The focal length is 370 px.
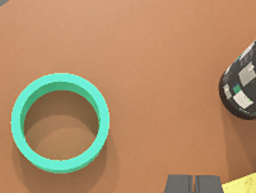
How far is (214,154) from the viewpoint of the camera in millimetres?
371

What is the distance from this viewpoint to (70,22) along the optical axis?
39.9 centimetres

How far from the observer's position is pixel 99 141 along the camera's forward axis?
13.22 inches

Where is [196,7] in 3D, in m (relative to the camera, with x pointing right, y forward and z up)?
(0.080, 0.428, 0.108)

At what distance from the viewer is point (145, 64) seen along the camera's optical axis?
39.4 centimetres

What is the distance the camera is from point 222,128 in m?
0.38

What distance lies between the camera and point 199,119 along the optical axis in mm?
381

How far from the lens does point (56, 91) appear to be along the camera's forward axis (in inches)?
14.62

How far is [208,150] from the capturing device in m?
0.37

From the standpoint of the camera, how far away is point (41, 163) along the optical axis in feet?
1.06
